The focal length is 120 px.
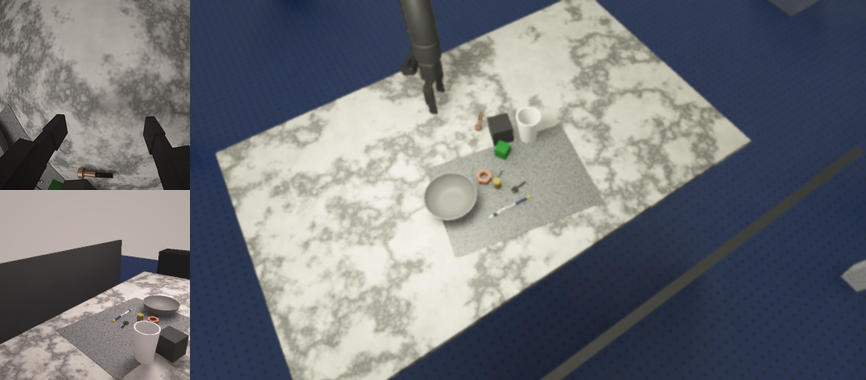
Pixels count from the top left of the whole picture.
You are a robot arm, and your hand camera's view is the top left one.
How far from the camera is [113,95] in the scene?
0.16 meters

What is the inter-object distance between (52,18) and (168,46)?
0.581 ft

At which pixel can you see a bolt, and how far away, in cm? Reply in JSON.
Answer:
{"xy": [92, 174], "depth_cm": 18.5}

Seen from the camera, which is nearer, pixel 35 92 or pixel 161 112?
pixel 161 112

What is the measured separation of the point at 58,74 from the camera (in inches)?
6.67

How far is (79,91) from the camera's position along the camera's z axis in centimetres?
16.8

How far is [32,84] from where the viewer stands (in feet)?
0.60

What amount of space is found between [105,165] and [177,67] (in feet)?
0.67

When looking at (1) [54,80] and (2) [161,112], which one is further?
(1) [54,80]

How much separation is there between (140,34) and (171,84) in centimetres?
8.2

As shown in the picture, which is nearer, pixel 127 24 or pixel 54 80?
pixel 127 24

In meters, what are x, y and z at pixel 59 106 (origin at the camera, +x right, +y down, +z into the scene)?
(-0.057, 0.018, 0.181)

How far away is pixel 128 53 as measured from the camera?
0.467ft

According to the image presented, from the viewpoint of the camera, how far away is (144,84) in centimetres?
14.7

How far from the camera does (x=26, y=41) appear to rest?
0.557ft

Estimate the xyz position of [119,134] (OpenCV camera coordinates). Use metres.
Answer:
(0.036, 0.060, 0.171)

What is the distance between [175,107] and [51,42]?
8.21 inches

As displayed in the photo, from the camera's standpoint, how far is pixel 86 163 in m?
0.20
